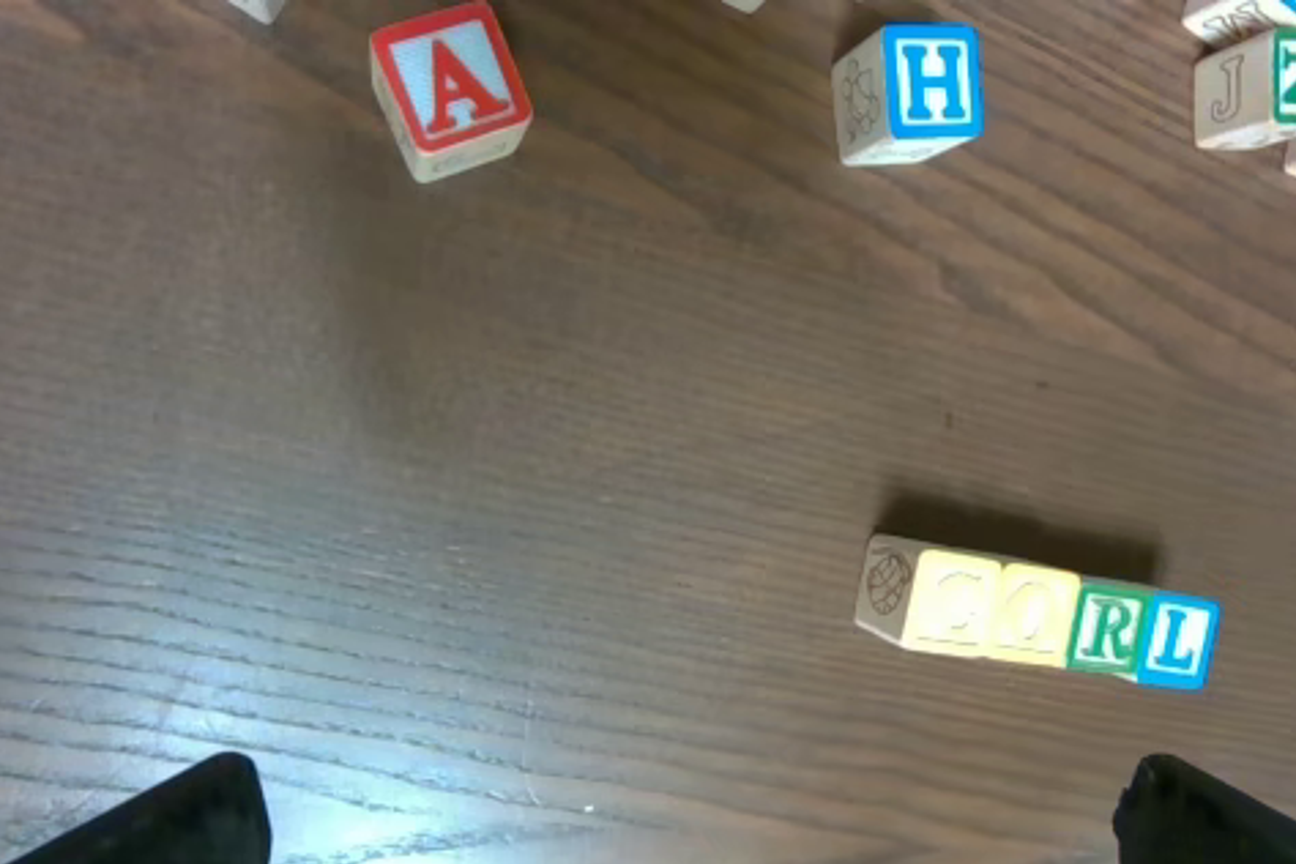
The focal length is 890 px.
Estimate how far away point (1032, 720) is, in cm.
31.4
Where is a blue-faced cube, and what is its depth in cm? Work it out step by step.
Location: (906, 83)
Edges: (836, 98), (980, 88)
Apparent size = √((980 - 836)² + (98 - 88)²) = 144 px
True size ≈ 4.0 cm
Distance = focal length × true size / apparent size = 890 × 4.0 / 144 = 24.7 cm
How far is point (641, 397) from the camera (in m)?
0.258
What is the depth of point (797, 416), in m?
0.274
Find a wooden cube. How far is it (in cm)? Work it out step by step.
Location: (449, 91)
Edges: (387, 111), (514, 69)
Apparent size = √((514 - 387)² + (111 - 69)²) = 134 px
True size ≈ 3.1 cm
Distance = focal length × true size / apparent size = 890 × 3.1 / 134 = 20.6 cm
